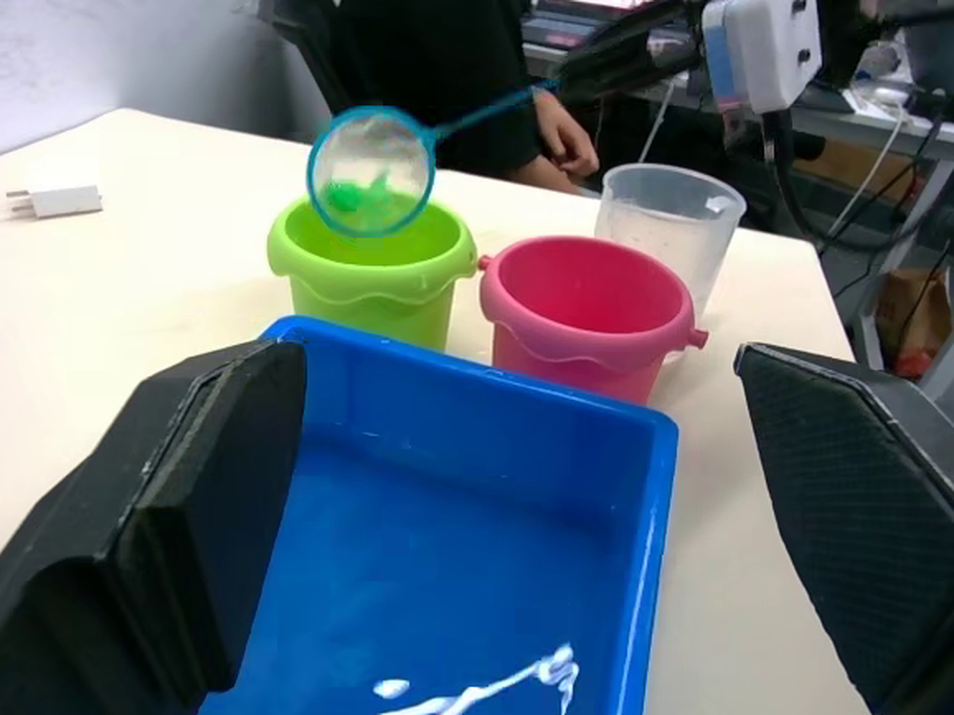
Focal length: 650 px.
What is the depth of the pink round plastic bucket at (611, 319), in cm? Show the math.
Real span ≈ 12.2 cm
Edges: (481, 285), (704, 344)
Span in pixels = √((704 - 481)² + (344 - 285)²) = 231 px
Depth = focal length × real span / span in pixels = 650 × 12.2 / 231 = 34.3 cm
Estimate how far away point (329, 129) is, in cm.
32.5
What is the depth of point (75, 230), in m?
0.513
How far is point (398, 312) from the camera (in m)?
0.335
